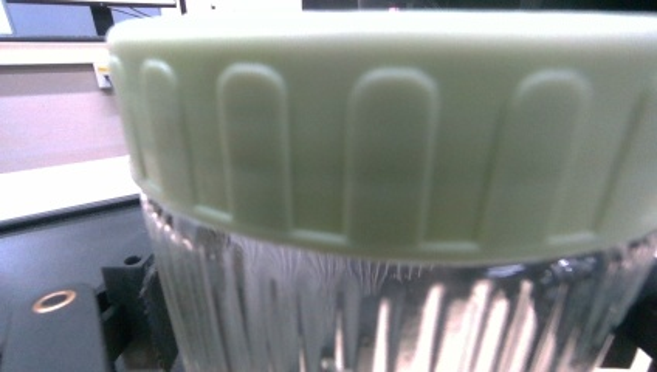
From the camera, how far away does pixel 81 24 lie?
1.563m

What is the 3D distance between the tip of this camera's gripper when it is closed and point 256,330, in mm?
58

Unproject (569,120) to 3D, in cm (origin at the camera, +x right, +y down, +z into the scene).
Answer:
(3.1, -0.9, 4.3)

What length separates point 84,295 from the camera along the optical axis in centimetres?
7.3

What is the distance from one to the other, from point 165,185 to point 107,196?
0.284 meters

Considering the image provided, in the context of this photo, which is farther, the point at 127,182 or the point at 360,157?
the point at 127,182

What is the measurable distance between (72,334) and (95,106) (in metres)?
1.440

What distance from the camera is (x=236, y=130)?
5.0cm

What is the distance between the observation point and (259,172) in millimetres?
52

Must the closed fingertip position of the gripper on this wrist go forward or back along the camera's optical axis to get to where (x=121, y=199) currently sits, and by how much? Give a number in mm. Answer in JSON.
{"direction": "forward", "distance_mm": 146}

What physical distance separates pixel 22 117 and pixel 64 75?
0.636 ft

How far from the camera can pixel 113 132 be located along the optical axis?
127.4 centimetres

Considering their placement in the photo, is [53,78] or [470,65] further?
[53,78]

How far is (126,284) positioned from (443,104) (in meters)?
0.076

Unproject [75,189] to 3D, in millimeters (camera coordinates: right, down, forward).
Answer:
(-235, 3, 309)

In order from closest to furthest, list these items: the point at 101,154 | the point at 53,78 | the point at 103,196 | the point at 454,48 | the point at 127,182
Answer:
the point at 454,48 → the point at 103,196 → the point at 127,182 → the point at 53,78 → the point at 101,154

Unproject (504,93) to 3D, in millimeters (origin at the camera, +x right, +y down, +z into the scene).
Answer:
(22, -11, 41)

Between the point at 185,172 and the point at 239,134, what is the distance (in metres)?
0.015

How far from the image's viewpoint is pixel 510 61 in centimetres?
4.0

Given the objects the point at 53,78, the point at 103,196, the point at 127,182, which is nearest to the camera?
the point at 103,196

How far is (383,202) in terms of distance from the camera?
0.048m

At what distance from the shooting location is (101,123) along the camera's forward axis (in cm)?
124.2

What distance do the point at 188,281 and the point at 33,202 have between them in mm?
312

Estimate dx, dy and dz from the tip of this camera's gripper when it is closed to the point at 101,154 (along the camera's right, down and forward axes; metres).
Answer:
(-0.882, -0.131, 1.167)

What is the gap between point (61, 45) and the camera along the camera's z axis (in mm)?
1112

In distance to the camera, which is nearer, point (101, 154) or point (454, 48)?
point (454, 48)

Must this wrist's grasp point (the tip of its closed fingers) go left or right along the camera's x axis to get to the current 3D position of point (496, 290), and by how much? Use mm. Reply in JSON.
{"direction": "right", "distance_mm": 18}
